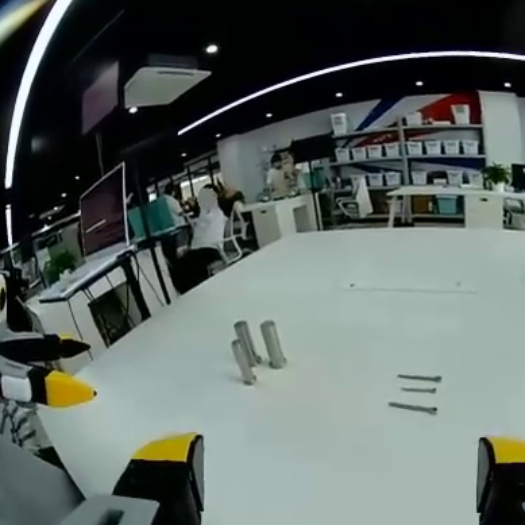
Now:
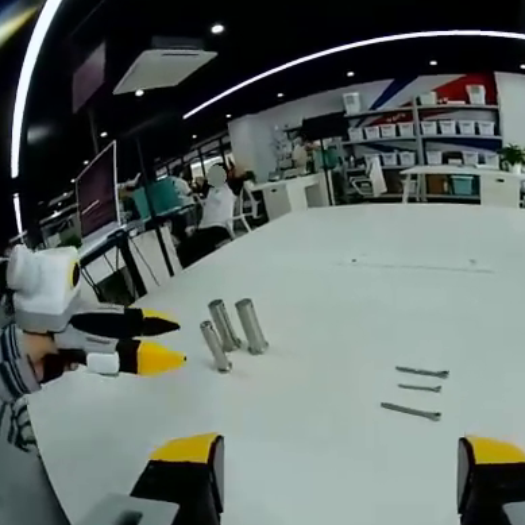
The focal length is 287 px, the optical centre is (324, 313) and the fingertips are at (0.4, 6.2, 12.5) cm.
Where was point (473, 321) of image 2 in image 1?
[459, 336]
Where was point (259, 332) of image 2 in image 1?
[279, 350]
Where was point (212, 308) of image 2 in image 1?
[237, 328]
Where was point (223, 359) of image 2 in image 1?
[249, 373]
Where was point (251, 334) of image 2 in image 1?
[273, 351]
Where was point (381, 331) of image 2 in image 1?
[383, 346]
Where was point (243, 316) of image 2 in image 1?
[266, 336]
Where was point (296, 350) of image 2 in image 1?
[311, 364]
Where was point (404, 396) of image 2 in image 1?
[407, 397]
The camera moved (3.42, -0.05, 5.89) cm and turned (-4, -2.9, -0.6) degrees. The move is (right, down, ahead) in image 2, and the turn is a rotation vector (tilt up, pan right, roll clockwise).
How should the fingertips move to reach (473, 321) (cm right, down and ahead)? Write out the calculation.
In image 1: (459, 336)
Lens distortion: too large to triangulate
Estimated depth ≈ 30.9 cm
Right of the camera ≈ 17.6 cm
Down from the camera ≈ 1.0 cm
Offset = (right, down, depth) − fingertips = (17.6, 1.0, 30.9) − (0.4, 6.2, 12.5) = (17.2, -5.2, 18.4) cm
Is that point where the fingertips would close? no
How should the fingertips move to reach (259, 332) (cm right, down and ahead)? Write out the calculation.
In image 1: (279, 350)
Lens distortion: small
Without the rotation = (279, 350) rotated by (4, 2.9, 0.6) degrees = (294, 329)
Shift in x = 294 − 259 = 35 px
Pixels from centre = 294 − 324 = -30 px
Depth = (focal length × move right − pixels from centre × move ahead) / shift = (287 × 3.42 − (-30) × 5.89) / 35 = (981.54 − (-176.7)) / 35 = 1158.24 / 35 = 33.1 cm
Right of the camera ≈ -7.7 cm
Down from the camera ≈ 2.2 cm
Offset = (right, down, depth) − fingertips = (-7.7, 2.2, 33.1) − (0.4, 6.2, 12.5) = (-8.1, -4.0, 20.6) cm
Is that point where the fingertips would close? no
